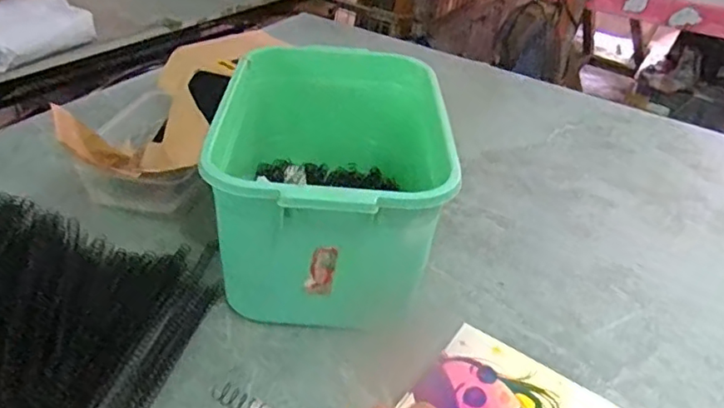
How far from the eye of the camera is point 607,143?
1.02 meters

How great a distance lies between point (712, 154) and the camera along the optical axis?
3.411ft

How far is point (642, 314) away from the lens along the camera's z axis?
0.69m

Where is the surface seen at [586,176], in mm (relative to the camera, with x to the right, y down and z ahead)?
(342, -44, 932)

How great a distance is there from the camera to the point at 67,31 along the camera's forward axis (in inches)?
57.73

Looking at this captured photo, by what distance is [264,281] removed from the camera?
0.59 m

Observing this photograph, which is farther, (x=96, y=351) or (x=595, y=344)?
(x=595, y=344)

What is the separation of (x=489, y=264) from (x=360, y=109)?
0.853 feet

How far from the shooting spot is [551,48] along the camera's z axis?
6.910ft

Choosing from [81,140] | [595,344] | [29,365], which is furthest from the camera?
[81,140]

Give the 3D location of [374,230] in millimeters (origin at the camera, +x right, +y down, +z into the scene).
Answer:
(10, 23, 521)

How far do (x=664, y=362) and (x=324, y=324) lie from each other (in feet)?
1.16

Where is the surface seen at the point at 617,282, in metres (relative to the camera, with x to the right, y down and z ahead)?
(0.305, 0.094, 0.736)

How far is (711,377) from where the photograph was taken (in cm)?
62.8

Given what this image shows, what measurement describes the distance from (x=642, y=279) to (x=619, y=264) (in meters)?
0.03

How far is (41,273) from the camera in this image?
22.50 inches

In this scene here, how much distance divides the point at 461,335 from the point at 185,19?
1.52 m

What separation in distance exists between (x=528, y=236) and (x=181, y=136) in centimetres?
48.1

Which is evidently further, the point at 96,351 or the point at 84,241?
the point at 84,241

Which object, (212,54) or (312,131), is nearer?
(312,131)

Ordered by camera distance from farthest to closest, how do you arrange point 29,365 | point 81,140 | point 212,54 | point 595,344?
point 212,54 → point 81,140 → point 595,344 → point 29,365

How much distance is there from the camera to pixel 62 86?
1.62 metres

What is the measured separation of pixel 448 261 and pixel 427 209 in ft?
0.74
